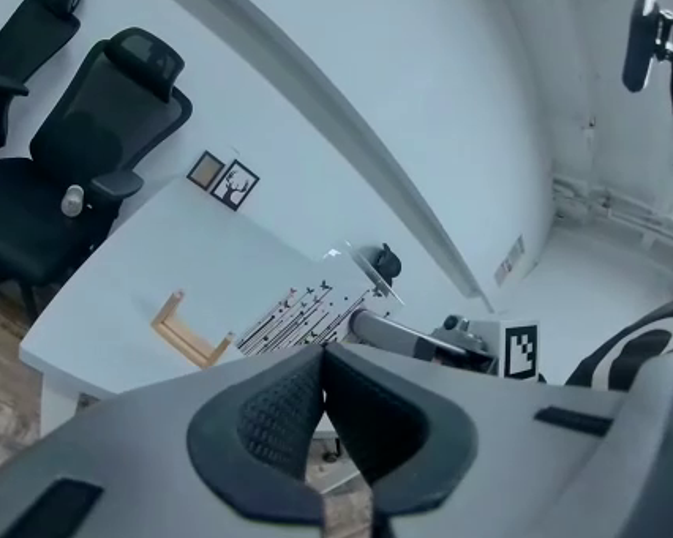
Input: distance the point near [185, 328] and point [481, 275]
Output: 2.34 meters
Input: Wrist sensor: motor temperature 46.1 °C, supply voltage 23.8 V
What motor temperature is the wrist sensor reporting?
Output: 46.1 °C
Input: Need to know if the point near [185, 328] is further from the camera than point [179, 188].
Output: No
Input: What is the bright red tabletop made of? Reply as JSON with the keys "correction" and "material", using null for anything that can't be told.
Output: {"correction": "The tabletop is white, not bright red", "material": null}
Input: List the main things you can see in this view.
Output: Gripper, table, chairs, two frames, wooden piece, patterned mat, black-and-white marker
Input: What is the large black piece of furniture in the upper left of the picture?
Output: An office chair
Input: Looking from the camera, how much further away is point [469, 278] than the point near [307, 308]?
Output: 1.90 meters
